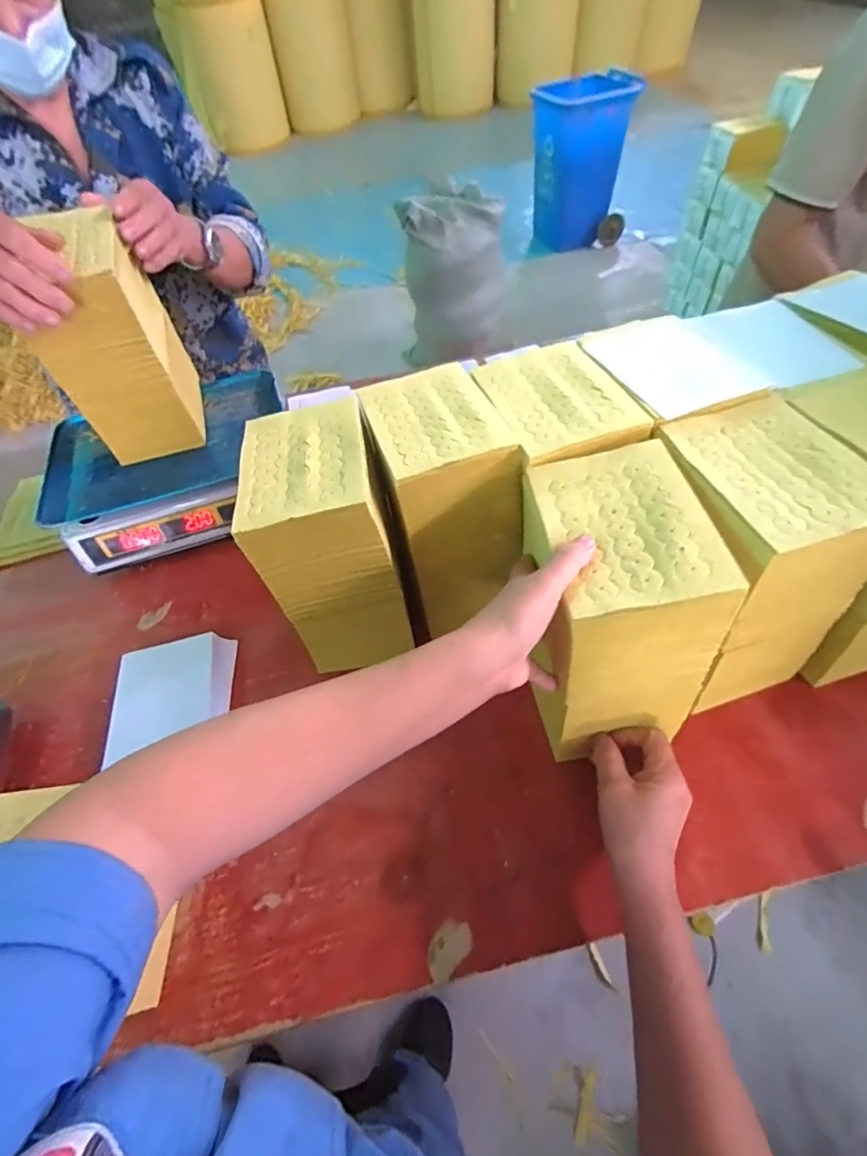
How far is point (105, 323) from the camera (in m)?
0.572
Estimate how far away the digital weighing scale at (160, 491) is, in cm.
76.4
